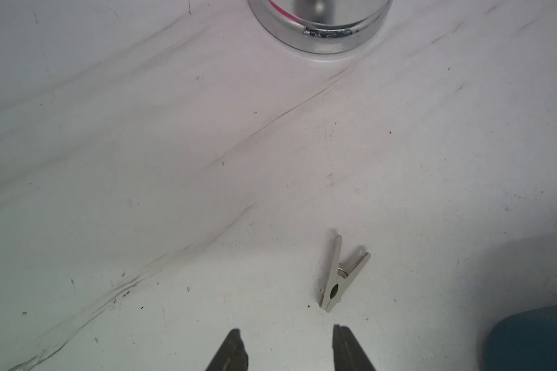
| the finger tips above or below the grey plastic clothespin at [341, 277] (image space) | below |
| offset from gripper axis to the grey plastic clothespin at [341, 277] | right: 4.8 centimetres, down: 5.3 centimetres |
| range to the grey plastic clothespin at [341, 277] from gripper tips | 11.1 centimetres |
